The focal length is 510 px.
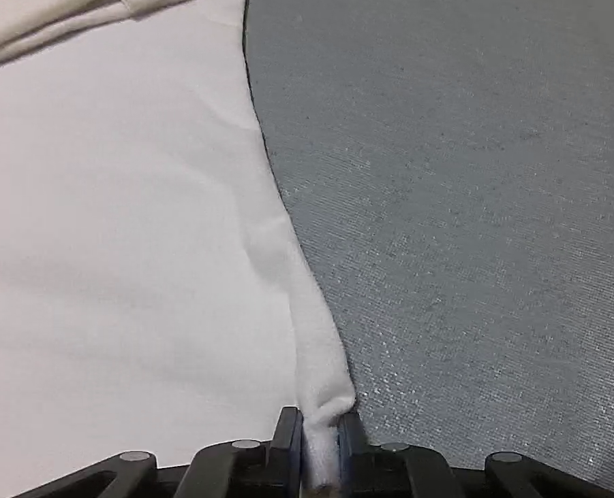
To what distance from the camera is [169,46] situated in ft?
0.850

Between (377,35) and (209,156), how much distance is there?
12.1 cm

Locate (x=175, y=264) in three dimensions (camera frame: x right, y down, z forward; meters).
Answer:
(-0.052, 0.006, 0.196)

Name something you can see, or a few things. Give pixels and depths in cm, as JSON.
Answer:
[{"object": "grey mat", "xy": [564, 173], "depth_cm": 21.4}]

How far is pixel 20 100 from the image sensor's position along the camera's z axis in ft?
0.826

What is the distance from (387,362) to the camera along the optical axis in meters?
0.174

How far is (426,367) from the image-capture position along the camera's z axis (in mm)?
173

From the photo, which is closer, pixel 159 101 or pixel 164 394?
pixel 164 394

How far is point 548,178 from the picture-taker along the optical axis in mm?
213

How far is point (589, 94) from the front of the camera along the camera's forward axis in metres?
0.240

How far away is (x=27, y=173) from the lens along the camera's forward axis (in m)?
0.226

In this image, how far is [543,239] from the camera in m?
0.197

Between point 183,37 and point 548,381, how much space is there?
9.74 inches

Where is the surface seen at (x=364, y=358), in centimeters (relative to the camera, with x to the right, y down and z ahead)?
(2.0, 3.8, 17.5)

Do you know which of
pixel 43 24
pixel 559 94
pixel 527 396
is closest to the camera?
pixel 527 396

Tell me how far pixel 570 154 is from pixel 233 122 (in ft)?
0.525

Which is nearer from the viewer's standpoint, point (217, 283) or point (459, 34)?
point (217, 283)
